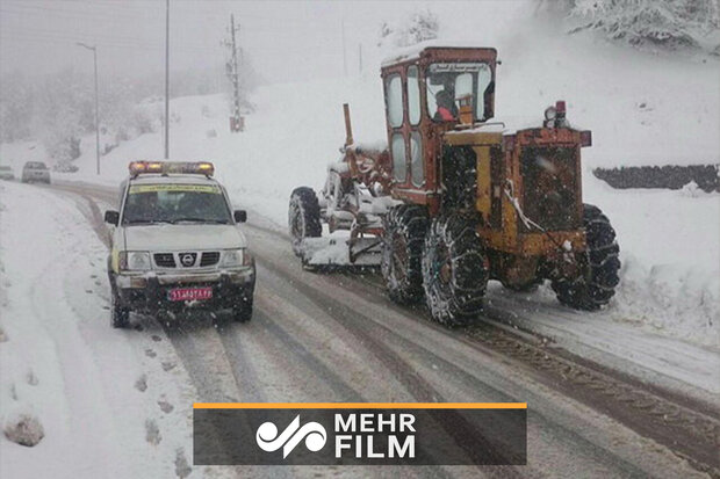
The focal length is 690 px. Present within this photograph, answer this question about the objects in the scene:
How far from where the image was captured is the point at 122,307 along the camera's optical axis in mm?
7676

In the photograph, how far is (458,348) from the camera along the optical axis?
718 cm

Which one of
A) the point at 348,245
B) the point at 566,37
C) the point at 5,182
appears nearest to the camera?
the point at 348,245

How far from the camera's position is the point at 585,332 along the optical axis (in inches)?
301

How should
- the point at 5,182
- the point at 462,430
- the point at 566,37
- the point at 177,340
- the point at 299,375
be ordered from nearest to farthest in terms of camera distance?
the point at 462,430 → the point at 299,375 → the point at 177,340 → the point at 566,37 → the point at 5,182

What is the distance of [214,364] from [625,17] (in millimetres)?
23436

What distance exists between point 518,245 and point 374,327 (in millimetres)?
1924

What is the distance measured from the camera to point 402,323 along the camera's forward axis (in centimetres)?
830

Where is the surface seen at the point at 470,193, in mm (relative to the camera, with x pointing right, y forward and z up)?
(1405, 8734, 588)

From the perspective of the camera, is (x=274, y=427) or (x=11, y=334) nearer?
(x=274, y=427)

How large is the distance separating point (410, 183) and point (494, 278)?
6.28 feet

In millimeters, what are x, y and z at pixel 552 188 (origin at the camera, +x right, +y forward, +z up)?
(2131, 7648, 567)

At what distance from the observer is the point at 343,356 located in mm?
6938

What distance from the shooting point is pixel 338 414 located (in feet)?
18.1

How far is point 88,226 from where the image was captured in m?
17.0

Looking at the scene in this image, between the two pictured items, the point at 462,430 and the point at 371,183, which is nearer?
the point at 462,430

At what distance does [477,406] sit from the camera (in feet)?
18.5

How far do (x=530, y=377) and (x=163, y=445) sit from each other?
326cm

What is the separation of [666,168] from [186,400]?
1592 centimetres

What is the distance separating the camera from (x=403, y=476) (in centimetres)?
451

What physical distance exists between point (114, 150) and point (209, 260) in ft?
190

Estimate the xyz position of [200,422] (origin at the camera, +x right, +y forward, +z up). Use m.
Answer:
(-1.22, 5.29, -1.41)
